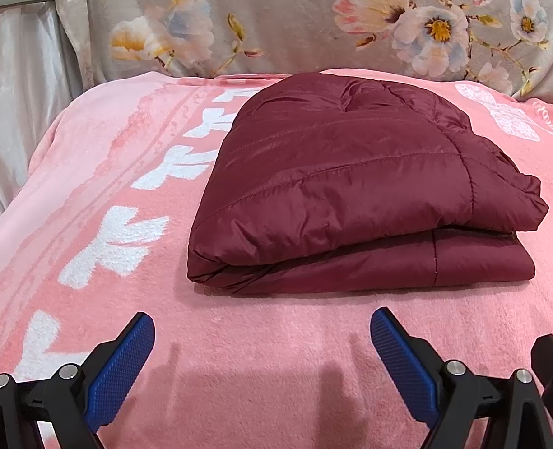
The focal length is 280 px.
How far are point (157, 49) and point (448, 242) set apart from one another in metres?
0.713

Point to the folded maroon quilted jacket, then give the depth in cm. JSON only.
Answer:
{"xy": [360, 192], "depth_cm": 14.4}

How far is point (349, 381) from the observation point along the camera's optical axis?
122mm

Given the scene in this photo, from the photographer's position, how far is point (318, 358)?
0.135 metres

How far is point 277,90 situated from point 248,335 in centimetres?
26.1

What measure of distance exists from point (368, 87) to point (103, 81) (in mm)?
682

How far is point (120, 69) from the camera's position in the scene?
1.846ft

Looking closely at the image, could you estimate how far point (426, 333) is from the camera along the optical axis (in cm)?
13.5

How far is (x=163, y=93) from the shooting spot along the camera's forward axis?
1.652 ft

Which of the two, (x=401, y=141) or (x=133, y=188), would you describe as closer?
(x=401, y=141)

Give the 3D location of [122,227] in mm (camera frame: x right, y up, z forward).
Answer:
(-151, -2, 244)

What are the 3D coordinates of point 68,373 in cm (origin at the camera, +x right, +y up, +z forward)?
(-6.1, -4.4, 5.6)

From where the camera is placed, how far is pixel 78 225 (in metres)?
0.257

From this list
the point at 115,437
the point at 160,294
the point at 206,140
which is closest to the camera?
the point at 115,437

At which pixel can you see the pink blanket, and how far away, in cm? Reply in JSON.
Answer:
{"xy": [261, 390], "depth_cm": 12.3}

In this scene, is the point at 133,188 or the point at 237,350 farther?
the point at 133,188

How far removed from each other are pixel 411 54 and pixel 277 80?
34.2cm

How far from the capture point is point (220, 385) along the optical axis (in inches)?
4.97

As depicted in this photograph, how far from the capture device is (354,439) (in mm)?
96
